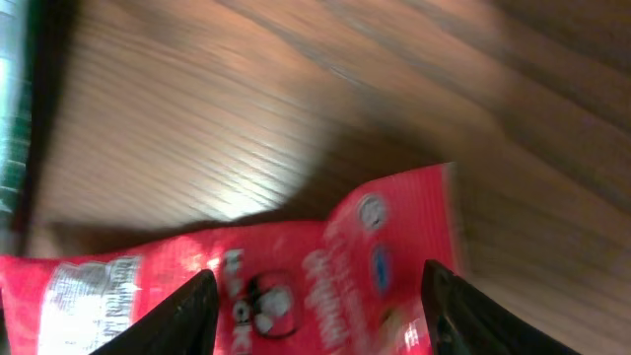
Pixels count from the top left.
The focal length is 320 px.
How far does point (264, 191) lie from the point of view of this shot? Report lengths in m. 0.113
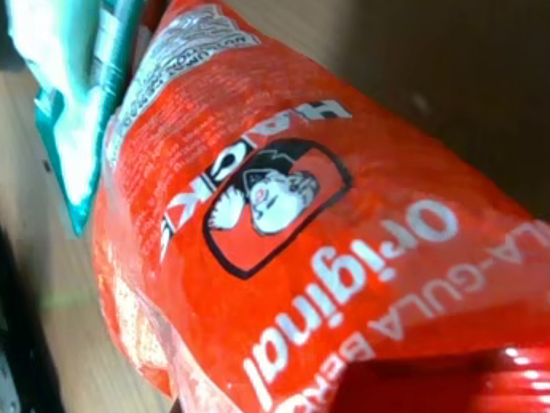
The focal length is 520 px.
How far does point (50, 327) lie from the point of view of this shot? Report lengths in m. 0.397
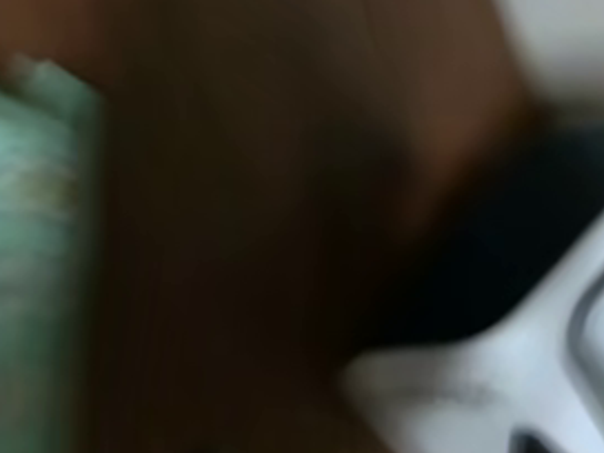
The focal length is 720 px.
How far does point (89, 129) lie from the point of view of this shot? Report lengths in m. 0.169
